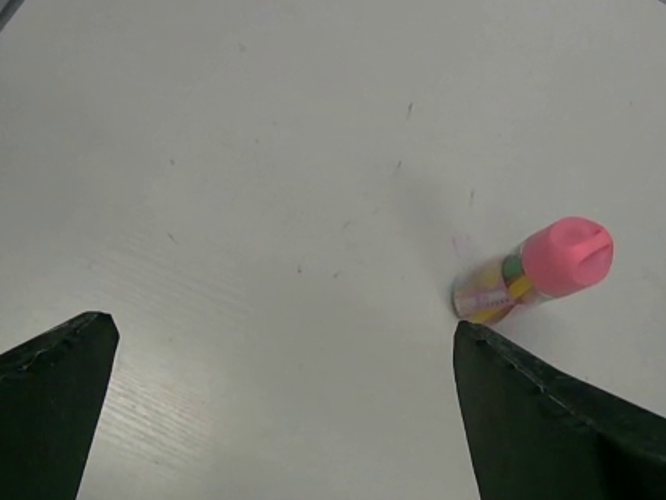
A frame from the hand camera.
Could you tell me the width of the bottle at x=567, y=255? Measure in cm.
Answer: about 3.6 cm
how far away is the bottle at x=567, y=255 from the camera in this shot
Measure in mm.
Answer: about 344 mm
